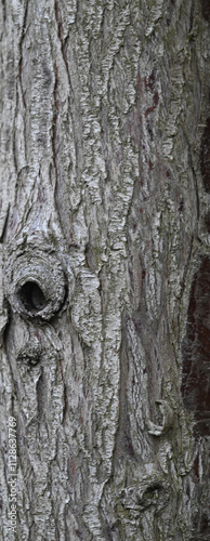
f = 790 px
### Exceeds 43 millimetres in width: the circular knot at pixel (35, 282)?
Yep

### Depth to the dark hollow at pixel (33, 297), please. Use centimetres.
85.7 centimetres

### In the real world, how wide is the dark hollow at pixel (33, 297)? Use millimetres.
26 millimetres

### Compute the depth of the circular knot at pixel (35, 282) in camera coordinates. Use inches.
32.6 inches

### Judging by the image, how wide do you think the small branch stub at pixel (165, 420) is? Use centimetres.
2.7 centimetres

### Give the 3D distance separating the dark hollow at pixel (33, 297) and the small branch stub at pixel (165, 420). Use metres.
0.194 metres

